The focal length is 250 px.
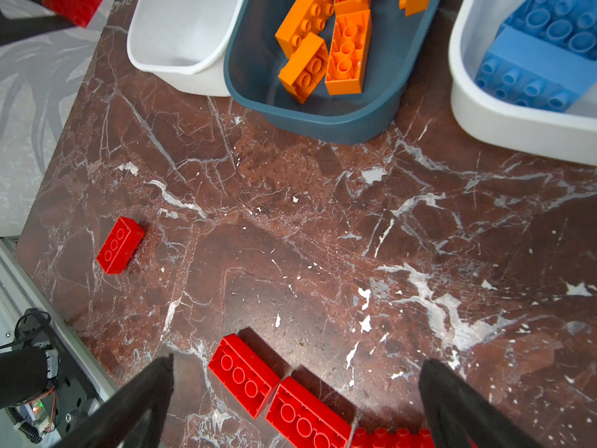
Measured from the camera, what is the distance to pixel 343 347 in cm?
22.1

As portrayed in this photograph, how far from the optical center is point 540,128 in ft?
0.496

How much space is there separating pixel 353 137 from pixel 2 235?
71.1 cm

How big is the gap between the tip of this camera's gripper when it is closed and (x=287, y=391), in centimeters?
14.1

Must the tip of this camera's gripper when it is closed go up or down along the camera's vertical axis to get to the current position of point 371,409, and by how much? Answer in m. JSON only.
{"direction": "down", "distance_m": 0.090}

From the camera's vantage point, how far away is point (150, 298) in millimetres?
311

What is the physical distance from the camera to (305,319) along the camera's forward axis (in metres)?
0.237

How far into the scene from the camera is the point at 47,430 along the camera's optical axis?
336mm

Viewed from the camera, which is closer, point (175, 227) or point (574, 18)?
point (574, 18)

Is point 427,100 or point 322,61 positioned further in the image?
point 322,61

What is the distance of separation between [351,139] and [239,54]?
131 mm

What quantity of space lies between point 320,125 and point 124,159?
1.077 feet

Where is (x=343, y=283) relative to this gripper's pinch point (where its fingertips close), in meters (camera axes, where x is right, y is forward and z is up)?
(0.044, 0.135, 0.001)

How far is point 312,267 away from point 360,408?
4.55 inches

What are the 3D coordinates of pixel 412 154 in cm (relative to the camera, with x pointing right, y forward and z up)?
(10.0, 22.4, 5.7)

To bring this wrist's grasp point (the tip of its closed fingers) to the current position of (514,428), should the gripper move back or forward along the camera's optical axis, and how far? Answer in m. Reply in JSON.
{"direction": "back", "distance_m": 0.032}

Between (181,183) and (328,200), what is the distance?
0.643 feet

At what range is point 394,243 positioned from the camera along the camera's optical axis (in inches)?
8.61

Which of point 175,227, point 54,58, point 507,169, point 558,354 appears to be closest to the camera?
point 558,354

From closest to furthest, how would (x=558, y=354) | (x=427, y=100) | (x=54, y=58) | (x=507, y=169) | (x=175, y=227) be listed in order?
(x=558, y=354), (x=507, y=169), (x=427, y=100), (x=175, y=227), (x=54, y=58)

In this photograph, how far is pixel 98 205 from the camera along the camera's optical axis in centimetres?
37.8

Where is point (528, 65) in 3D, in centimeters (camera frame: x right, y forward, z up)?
(15.3, 17.3, 9.9)

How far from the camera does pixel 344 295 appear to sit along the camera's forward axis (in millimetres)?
227

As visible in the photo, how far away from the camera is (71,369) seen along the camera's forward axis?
1.089ft

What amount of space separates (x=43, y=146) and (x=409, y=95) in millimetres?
673

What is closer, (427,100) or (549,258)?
(549,258)

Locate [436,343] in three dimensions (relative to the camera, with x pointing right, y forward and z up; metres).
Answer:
(0.106, 0.197, -0.086)
